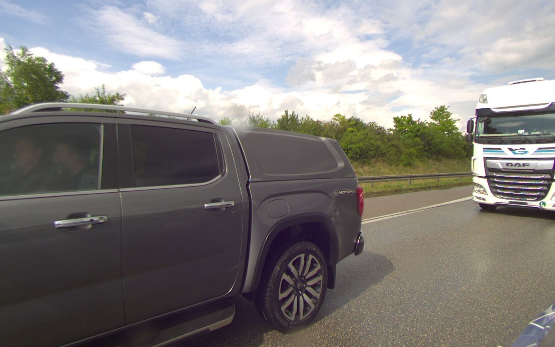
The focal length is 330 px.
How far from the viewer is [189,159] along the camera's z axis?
2428 millimetres

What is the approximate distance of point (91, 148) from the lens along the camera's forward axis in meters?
2.24

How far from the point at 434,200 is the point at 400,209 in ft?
11.2

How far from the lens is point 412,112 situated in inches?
1516

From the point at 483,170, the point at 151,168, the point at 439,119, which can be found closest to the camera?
the point at 151,168

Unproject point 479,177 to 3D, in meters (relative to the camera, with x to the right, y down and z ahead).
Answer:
(6.16, 0.10, 10.13)

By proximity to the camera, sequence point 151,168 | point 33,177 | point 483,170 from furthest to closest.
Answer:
point 483,170 → point 33,177 → point 151,168

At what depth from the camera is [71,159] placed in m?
1.99

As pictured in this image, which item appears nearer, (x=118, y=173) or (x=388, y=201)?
(x=118, y=173)

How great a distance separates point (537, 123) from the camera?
10.7m

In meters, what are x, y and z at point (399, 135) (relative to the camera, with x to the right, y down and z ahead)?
(12.51, -3.77, 34.05)

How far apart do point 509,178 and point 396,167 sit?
21154mm

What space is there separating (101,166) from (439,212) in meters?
9.70

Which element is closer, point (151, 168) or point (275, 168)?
point (151, 168)

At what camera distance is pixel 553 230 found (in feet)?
24.3

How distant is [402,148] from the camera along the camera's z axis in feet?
109

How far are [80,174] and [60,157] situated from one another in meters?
0.14

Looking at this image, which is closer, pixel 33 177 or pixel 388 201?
pixel 33 177

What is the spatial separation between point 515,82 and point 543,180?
112 inches

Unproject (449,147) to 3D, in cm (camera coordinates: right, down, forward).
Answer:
(2122, -311, 4103)

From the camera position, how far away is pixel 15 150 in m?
1.89

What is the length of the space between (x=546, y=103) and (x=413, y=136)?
2947 centimetres

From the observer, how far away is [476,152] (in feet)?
33.3
